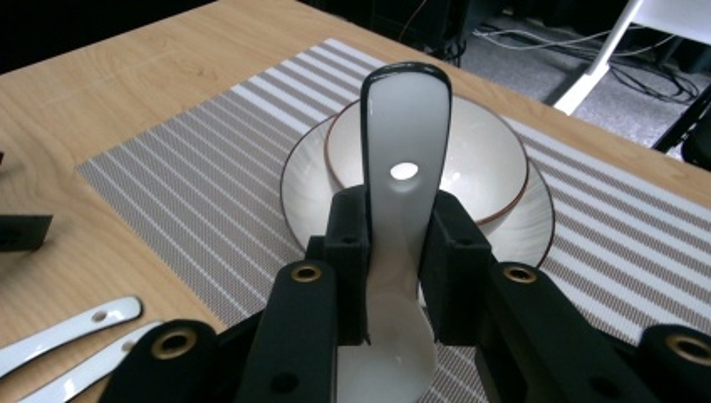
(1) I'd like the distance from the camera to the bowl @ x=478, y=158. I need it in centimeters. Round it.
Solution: The camera is 23 cm from the bowl @ x=478, y=158.
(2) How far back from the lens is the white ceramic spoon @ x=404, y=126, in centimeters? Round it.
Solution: I'd say 8 cm.
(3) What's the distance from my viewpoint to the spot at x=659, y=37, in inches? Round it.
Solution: It's about 62 in away.
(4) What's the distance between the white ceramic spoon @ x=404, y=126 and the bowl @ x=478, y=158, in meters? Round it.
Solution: Roughly 0.17 m.
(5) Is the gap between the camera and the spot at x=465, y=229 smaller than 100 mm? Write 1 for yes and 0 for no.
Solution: 1
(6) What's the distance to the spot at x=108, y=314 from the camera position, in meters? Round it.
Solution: Roughly 0.21 m from the viewpoint.
